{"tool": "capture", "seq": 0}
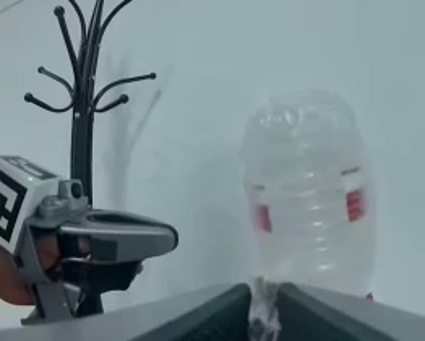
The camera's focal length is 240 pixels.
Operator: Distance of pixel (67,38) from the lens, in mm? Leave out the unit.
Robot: 465
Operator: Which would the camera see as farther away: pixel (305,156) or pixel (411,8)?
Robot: pixel (411,8)
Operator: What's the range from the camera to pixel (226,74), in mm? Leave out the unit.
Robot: 749
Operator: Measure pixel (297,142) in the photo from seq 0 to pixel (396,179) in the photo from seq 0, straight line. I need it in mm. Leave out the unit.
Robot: 450
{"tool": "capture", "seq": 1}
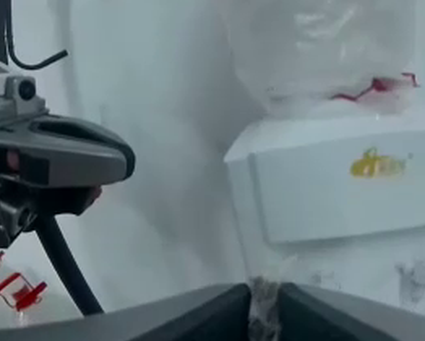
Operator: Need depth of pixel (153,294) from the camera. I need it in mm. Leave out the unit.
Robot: 816
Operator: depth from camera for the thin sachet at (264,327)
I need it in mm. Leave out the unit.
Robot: 102
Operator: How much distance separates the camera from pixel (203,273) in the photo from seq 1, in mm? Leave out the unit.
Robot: 707
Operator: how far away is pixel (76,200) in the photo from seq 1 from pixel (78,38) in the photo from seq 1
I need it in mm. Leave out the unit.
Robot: 561
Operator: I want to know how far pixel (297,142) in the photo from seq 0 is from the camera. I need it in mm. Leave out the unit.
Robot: 425
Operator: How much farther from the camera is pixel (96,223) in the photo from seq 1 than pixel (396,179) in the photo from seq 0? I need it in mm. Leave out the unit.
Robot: 157
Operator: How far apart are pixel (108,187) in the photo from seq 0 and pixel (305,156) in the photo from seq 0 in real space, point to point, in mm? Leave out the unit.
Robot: 682
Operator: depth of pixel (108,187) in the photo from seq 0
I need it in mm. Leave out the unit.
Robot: 841
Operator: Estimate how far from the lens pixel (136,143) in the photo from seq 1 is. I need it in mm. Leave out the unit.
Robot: 619
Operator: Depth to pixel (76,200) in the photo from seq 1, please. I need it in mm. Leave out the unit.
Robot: 214
